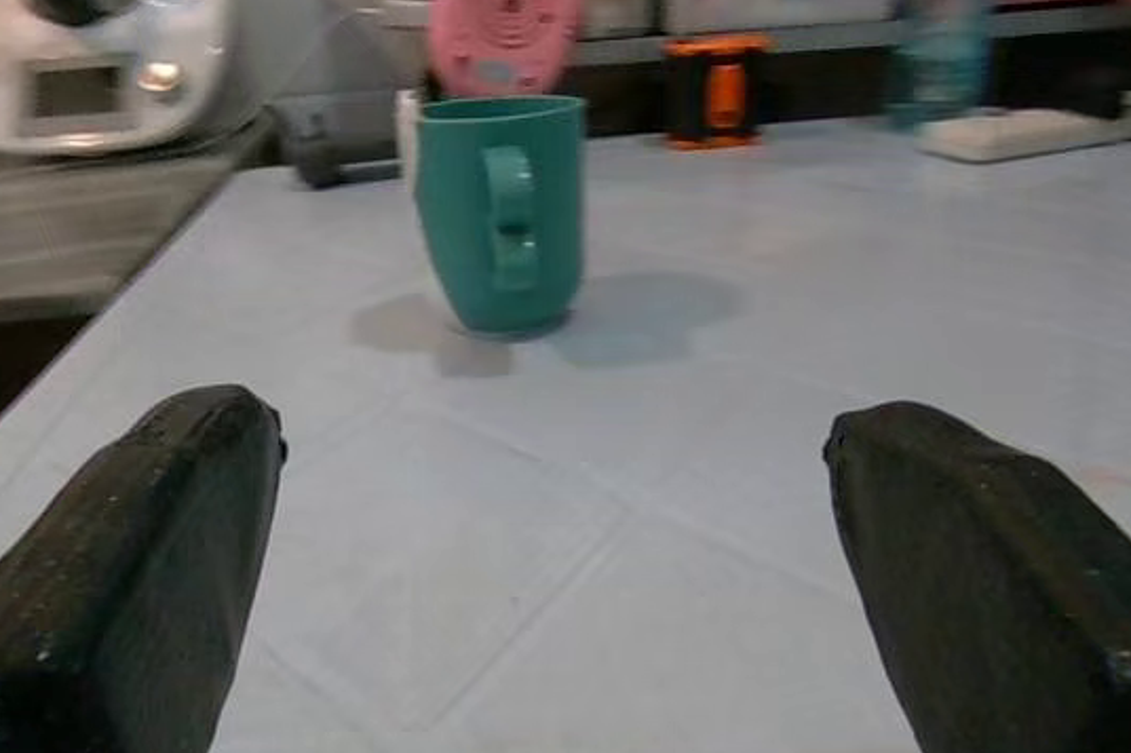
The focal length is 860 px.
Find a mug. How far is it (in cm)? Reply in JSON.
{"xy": [501, 159], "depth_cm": 33.3}
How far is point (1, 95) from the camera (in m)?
0.84
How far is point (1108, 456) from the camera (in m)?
0.28
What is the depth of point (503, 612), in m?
0.23
